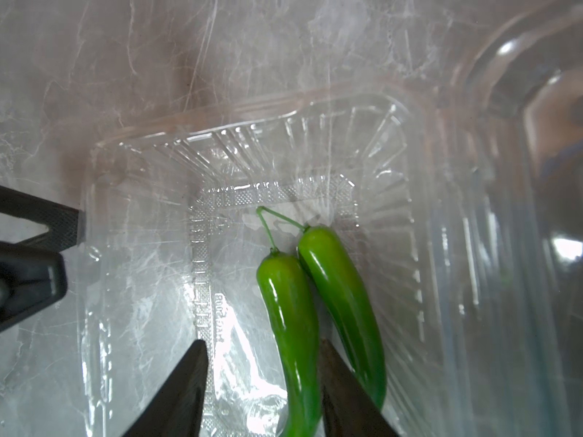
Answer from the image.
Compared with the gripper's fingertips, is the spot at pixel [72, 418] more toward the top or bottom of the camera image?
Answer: bottom
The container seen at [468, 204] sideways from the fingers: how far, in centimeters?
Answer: right 9.9 centimeters
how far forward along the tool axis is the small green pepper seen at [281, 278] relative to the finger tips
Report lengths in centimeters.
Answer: about 2.6 centimeters
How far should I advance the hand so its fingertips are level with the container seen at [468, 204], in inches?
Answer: about 1.8 inches
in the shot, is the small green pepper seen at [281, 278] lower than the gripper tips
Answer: no
